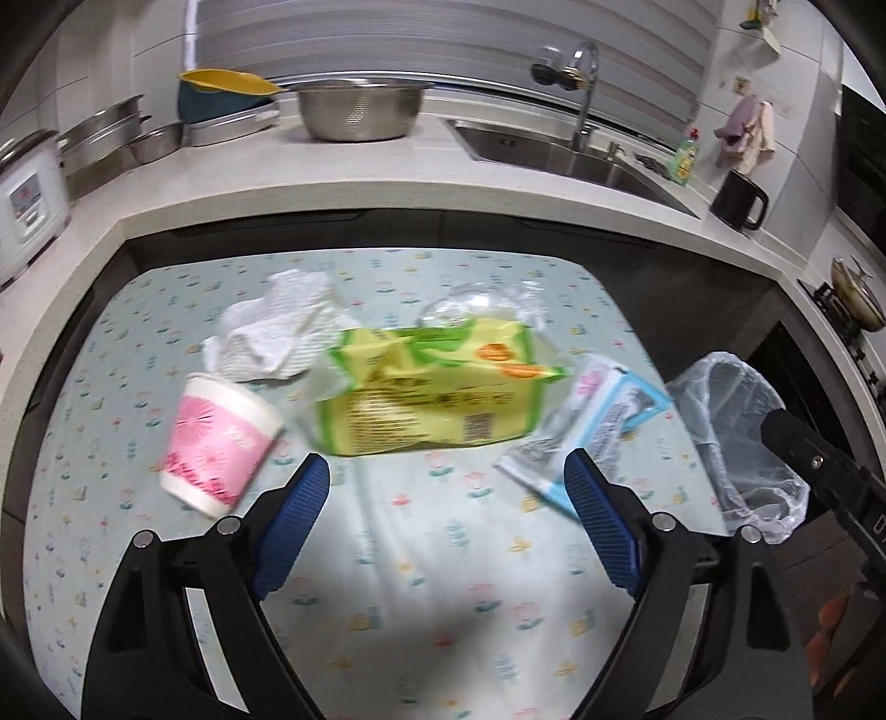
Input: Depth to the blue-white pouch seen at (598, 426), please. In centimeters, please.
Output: roughly 20.0 cm
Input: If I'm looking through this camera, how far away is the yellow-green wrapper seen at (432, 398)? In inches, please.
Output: roughly 8.8 in
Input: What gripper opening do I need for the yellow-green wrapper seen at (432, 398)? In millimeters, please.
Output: roughly 88 mm
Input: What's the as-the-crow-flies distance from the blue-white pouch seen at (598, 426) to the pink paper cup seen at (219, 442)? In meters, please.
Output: roughly 0.240 m
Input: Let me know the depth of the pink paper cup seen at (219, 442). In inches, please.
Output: roughly 6.8 in
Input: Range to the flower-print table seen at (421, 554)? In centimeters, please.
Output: roughly 18.7 cm
